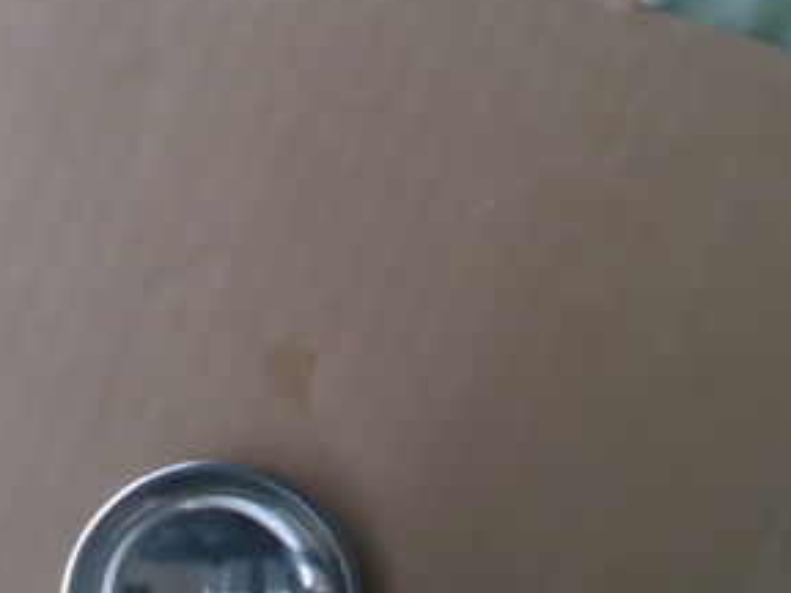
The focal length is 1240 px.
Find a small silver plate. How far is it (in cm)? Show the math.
Location: (204, 544)
Opposite edges: (70, 567), (344, 548)
Size in pixels = sqrt((344 - 70)**2 + (567 - 548)**2) = 275 px
Actual size ~ 5.7 cm
Depth = focal length * actual size / size in pixels = 1240 * 5.7 / 275 = 25.7 cm
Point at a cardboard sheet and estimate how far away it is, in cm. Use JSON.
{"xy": [20, 111], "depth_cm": 26.3}
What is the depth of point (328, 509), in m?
0.264
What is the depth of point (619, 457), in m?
0.267
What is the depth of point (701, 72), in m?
0.270
